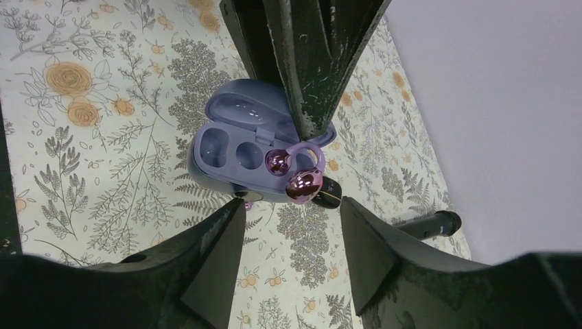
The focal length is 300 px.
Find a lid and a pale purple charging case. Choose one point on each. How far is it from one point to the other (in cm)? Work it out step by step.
Lid: at (247, 104), depth ≈ 12.9 cm
Pale purple charging case: at (249, 129), depth ≈ 14.1 cm
Difference across the image ≈ 1.0 cm
Depth difference = 14.1 − 12.9 = 1.2 cm
Total distance = √(difference across the image² + depth difference²) = √(1.0² + 1.2²) = 1.6 cm
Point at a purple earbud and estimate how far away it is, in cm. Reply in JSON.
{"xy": [306, 181], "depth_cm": 13.2}
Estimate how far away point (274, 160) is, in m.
0.138
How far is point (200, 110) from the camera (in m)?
0.382
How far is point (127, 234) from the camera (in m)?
0.298
